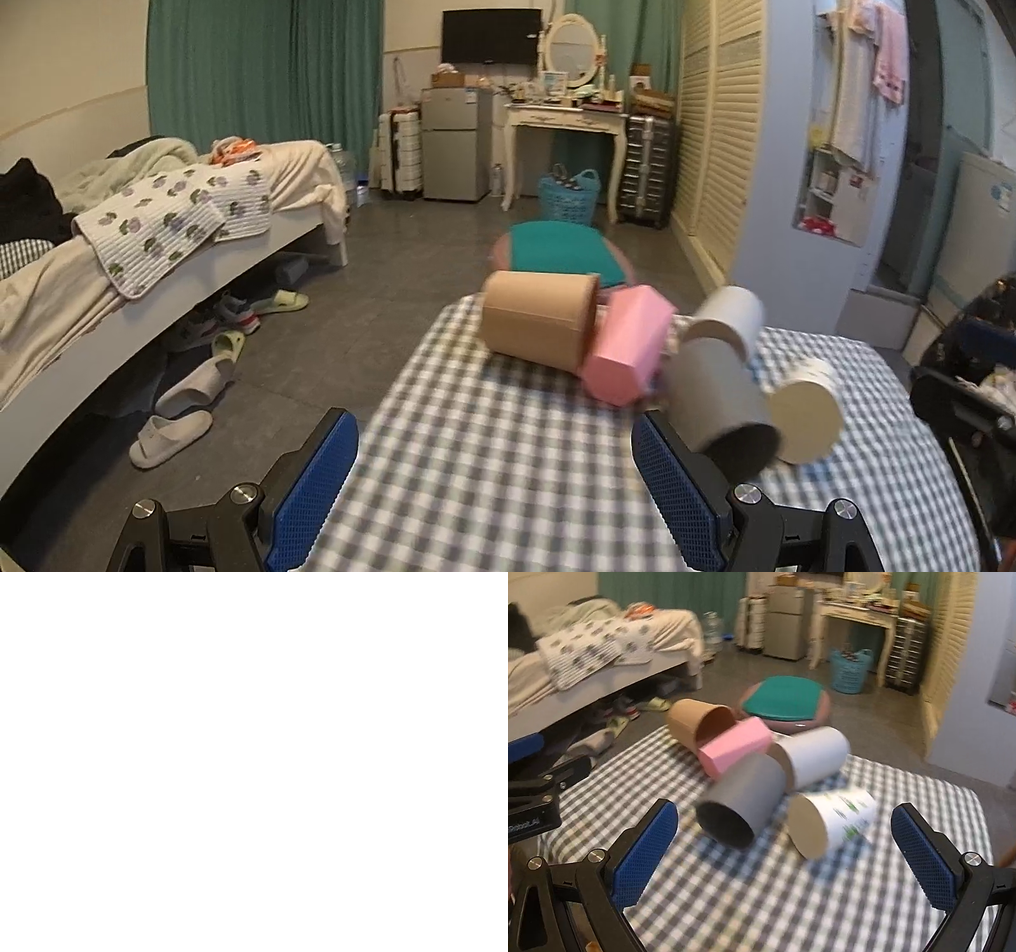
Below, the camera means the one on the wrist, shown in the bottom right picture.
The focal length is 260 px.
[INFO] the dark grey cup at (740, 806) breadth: 7 cm
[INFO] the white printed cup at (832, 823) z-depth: 22 cm
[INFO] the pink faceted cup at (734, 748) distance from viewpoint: 33 cm
